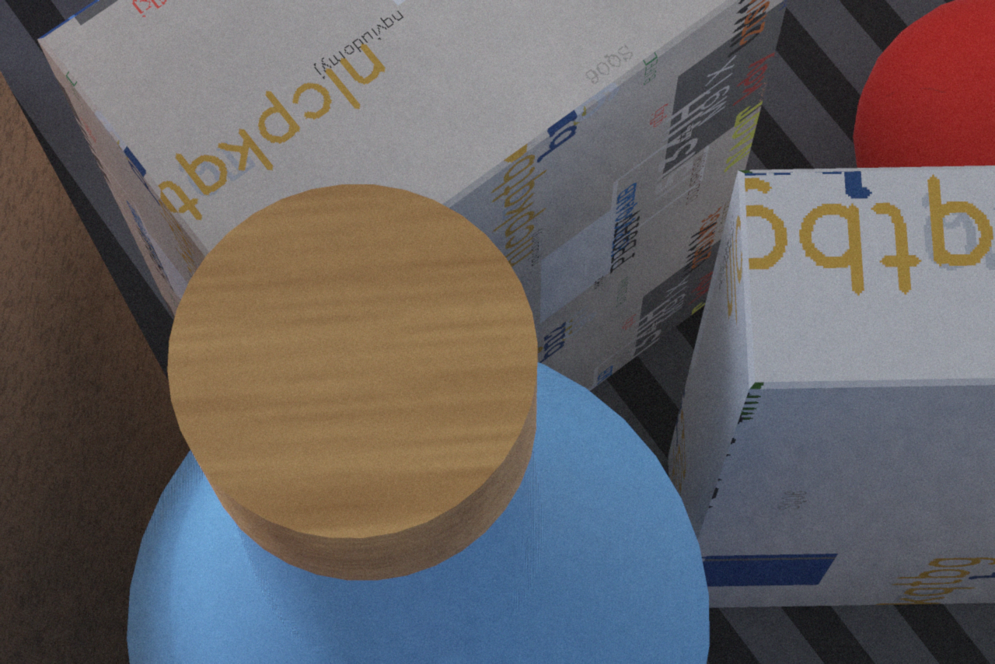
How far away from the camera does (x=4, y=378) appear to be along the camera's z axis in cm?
33.0

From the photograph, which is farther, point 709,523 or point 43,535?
point 709,523

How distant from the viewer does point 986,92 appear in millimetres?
451

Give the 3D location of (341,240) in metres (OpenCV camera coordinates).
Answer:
(-0.013, -0.008, 0.182)

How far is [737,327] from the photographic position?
13.02 inches

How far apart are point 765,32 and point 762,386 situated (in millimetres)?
72

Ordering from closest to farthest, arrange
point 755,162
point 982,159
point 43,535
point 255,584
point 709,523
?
1. point 255,584
2. point 43,535
3. point 709,523
4. point 982,159
5. point 755,162

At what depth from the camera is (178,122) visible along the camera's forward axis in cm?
33.2

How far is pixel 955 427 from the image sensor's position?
337 mm

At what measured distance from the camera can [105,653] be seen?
1.438 feet

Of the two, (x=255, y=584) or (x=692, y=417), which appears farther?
(x=692, y=417)

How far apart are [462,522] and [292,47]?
0.166m

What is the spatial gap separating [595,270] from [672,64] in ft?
0.249

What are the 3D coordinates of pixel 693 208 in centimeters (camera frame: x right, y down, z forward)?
(3.7, -2.3, 42.1)

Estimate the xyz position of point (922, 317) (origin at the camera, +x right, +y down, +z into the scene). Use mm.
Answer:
(61, -2, 318)

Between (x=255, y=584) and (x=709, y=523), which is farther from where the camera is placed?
(x=709, y=523)

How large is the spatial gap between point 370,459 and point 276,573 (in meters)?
0.033

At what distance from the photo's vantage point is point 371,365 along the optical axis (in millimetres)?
179

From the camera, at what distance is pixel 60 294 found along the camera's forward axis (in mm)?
348

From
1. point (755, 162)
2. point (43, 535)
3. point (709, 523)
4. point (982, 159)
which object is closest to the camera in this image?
point (43, 535)

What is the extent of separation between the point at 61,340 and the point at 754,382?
113 millimetres

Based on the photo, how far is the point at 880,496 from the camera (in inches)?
14.95

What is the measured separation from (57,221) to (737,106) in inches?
4.75
